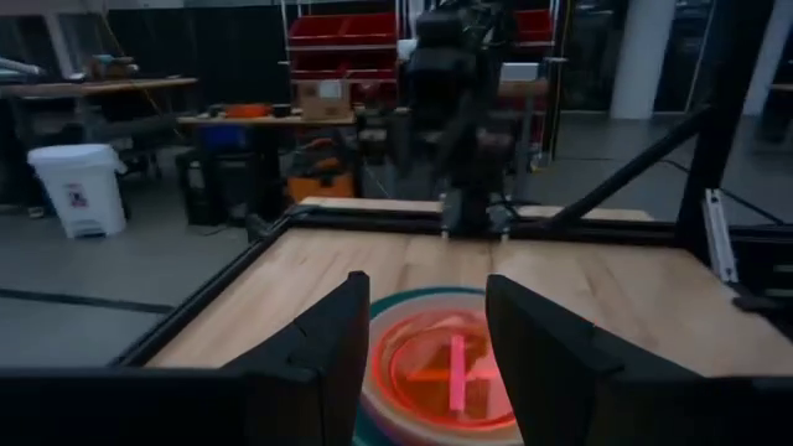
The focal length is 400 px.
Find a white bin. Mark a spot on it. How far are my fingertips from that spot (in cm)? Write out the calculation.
Where the fingertips would meet: at (436, 297), depth: about 11.0 cm
White bin: at (78, 167), depth: about 291.9 cm
Forward = object depth - fingertip depth = 291.9 - 11.0 = 280.9 cm
Right of the fingertips: about -237.2 cm
Down from the fingertips: about -45.9 cm
Straight-line distance = sqrt(forward^2 + right^2 + down^2) = sqrt(280.9^2 + (-237.2)^2 + (-45.9)^2) = 370.5 cm
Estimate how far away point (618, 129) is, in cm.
500.1
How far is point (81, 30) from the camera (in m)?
4.409
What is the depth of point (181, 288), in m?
2.441
